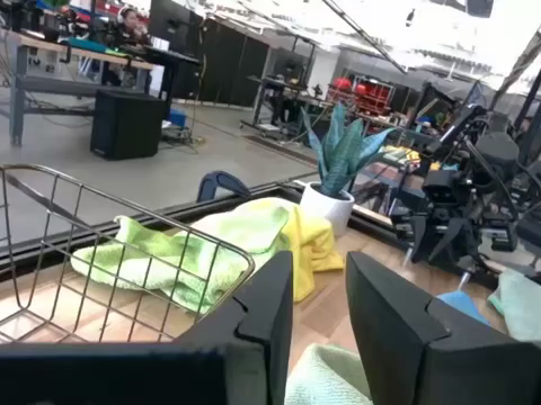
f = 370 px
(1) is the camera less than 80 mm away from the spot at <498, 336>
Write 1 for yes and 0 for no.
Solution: 1
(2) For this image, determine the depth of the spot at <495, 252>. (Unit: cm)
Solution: 58.0 cm
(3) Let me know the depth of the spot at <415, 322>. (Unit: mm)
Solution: 63 mm
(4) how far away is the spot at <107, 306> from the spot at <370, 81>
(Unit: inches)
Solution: 204.6 in
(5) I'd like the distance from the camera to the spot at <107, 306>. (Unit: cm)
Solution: 35.1 cm
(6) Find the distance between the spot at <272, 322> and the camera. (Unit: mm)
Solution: 64 mm
